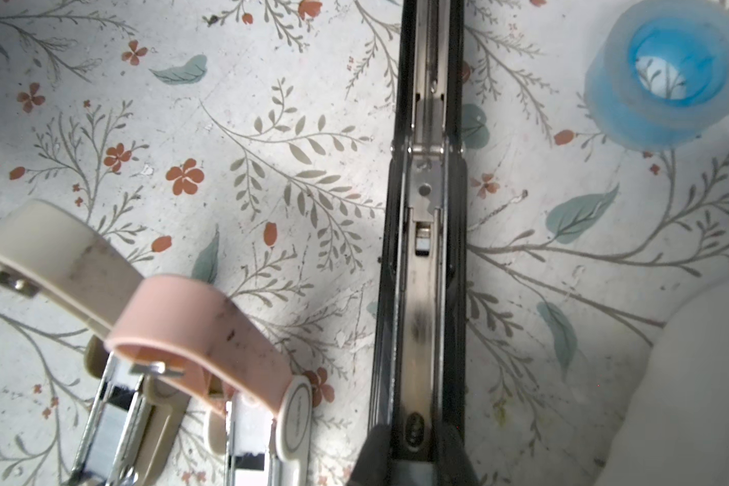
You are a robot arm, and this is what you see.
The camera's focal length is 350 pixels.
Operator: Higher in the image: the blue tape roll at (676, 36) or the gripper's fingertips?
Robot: the blue tape roll at (676, 36)
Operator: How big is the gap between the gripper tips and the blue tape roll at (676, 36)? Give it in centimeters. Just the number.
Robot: 16.6
